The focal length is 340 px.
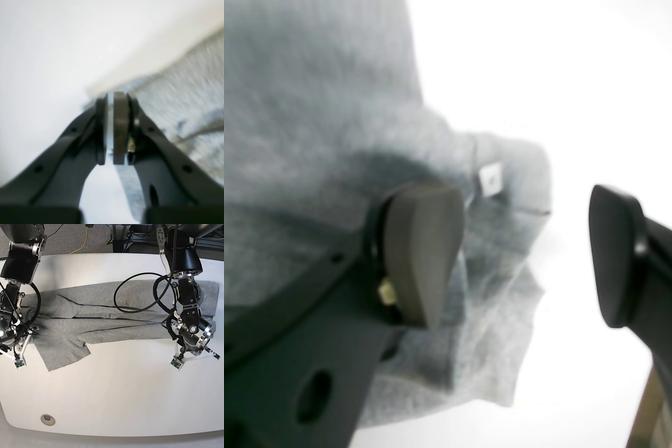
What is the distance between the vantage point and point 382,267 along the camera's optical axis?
0.296ft

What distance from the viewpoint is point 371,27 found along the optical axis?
161 millimetres

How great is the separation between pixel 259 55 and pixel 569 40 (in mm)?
151

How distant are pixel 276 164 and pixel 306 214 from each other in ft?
0.08

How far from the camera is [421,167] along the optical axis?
172 millimetres

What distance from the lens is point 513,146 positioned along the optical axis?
18.7 cm

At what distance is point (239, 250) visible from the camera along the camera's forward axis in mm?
162

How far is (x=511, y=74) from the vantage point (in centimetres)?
18.3

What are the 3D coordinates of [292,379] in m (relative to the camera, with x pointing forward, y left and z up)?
(0.068, 0.027, -0.028)

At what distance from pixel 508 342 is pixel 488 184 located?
10.0 centimetres

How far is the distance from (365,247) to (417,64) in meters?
0.12

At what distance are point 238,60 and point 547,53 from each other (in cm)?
14.3

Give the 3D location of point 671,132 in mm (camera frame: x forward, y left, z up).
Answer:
(214, -157, 65)

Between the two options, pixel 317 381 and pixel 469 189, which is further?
pixel 469 189

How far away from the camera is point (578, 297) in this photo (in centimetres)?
22.6

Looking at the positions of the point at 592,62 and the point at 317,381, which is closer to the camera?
the point at 317,381

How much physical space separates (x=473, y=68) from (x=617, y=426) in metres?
0.29

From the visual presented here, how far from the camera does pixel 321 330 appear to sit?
7.5 cm

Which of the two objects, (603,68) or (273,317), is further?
(603,68)

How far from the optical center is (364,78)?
0.540 feet

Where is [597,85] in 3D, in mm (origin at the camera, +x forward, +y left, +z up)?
(195, -91, 85)
